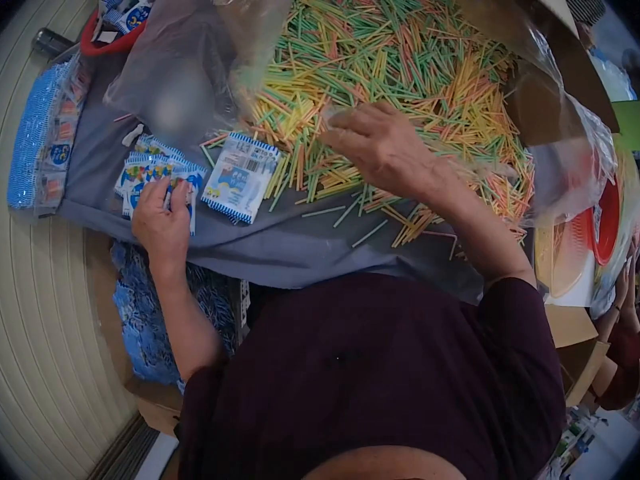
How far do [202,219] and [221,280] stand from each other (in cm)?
21.5

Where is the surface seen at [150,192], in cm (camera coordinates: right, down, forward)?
(-21.1, -6.0, 25.0)

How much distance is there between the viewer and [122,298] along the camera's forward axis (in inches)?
22.32

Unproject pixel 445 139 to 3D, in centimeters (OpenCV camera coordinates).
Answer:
(18.9, -15.1, 31.5)

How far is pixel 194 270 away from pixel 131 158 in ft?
0.996

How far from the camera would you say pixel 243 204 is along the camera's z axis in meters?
0.315

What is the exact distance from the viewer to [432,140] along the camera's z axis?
1.036 feet

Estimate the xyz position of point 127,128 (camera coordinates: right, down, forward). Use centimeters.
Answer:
(-34.4, -20.2, 30.7)

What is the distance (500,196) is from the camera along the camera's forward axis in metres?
0.337

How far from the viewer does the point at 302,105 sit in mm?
293

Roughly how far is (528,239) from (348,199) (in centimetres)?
37.2

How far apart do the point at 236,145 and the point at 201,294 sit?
0.373 meters

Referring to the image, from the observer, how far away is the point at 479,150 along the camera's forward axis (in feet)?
1.056

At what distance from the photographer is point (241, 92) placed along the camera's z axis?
0.269 meters

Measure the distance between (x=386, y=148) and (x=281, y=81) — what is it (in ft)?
0.600

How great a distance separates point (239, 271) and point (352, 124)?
26.0 cm

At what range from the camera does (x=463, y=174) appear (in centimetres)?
32.1

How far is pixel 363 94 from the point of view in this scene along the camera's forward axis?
0.299 metres
